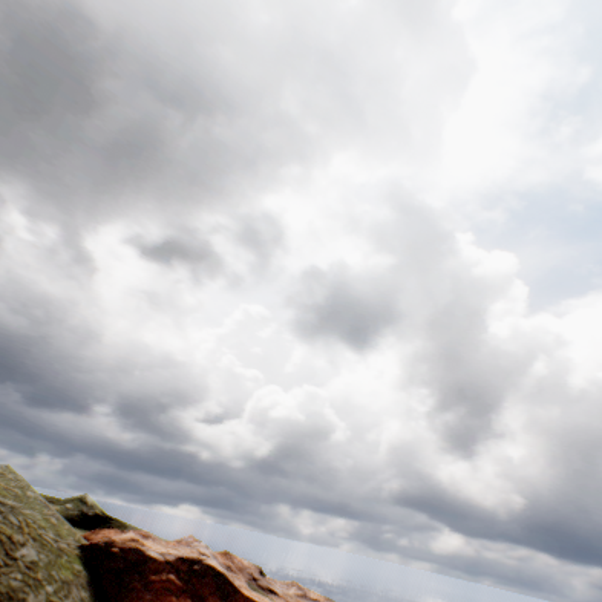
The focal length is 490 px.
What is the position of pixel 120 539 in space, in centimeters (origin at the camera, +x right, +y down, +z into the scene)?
(-1450, 1978, 3924)

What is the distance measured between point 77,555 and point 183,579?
26.0 ft

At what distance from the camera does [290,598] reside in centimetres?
5342

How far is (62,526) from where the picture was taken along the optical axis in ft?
123

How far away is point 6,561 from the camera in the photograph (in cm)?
3043

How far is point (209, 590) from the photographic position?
35.8 meters

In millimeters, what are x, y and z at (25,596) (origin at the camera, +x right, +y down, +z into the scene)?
(-16309, 17908, 28883)

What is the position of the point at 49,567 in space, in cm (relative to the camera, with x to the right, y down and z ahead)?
(-1654, 1802, 3226)

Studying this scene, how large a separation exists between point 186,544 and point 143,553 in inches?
463

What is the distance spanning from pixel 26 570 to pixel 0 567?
1.55 metres

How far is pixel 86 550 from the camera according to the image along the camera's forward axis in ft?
121

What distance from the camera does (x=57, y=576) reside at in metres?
32.0

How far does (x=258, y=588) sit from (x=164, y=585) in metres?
18.7

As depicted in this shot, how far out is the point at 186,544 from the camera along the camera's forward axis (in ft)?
157

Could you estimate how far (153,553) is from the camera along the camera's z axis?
37404mm

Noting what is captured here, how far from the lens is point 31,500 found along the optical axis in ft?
126
